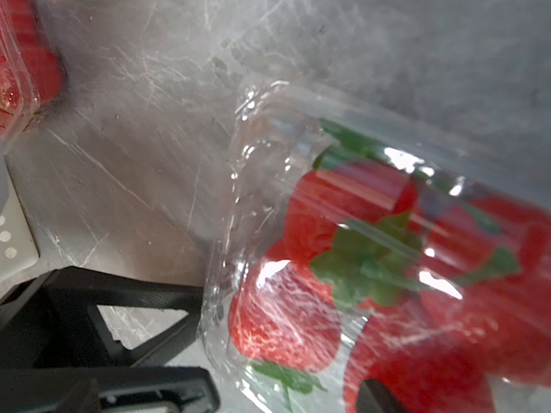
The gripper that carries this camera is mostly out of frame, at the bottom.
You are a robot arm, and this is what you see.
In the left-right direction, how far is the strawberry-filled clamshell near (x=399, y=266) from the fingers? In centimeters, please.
4.2 cm right.
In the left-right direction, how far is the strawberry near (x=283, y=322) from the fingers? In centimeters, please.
1.6 cm right.
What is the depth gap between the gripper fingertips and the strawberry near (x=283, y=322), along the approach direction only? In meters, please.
Approximately 0.028 m.
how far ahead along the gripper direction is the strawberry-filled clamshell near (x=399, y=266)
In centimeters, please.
Approximately 1.4 cm.
